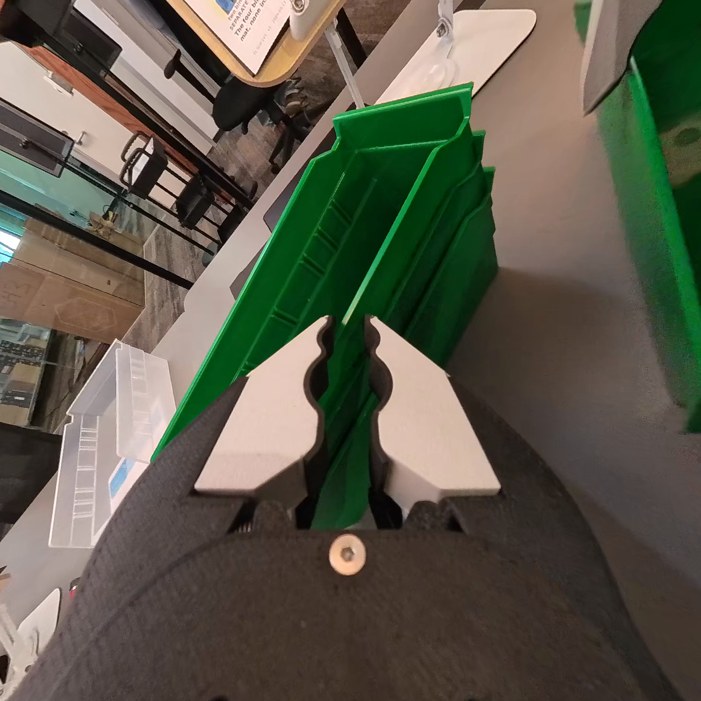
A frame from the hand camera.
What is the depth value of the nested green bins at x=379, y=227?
It's roughly 25.9 centimeters from the lens.
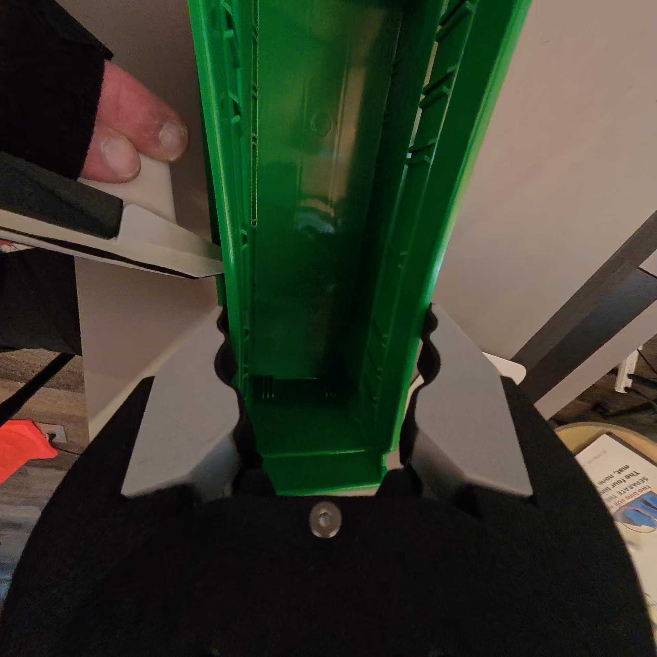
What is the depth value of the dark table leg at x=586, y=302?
It's roughly 37.3 centimeters from the lens.
